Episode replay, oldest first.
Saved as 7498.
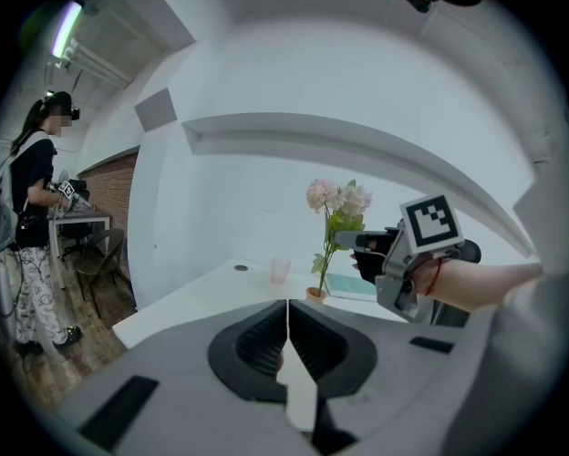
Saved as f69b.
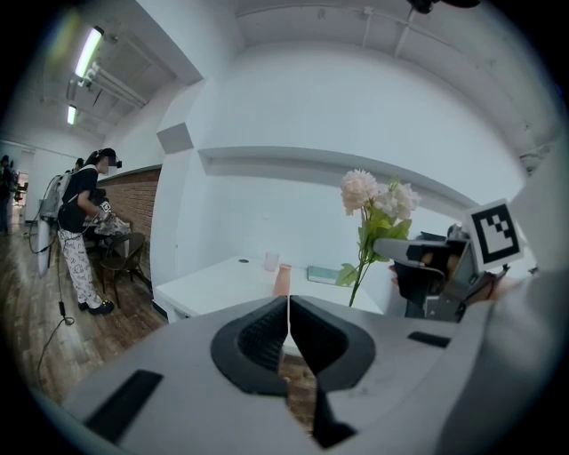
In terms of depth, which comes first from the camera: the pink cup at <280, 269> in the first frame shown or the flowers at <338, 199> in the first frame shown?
The flowers
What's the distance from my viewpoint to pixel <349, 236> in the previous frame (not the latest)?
Roughly 208 mm
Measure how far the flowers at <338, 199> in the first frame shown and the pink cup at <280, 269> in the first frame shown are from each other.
Roughly 404 mm
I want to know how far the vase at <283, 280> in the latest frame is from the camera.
Roughly 452 mm
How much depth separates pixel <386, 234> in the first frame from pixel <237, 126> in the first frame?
Roughly 489 mm
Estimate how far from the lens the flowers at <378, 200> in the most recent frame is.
Roughly 155 mm
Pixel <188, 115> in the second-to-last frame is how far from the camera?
Roughly 571 mm
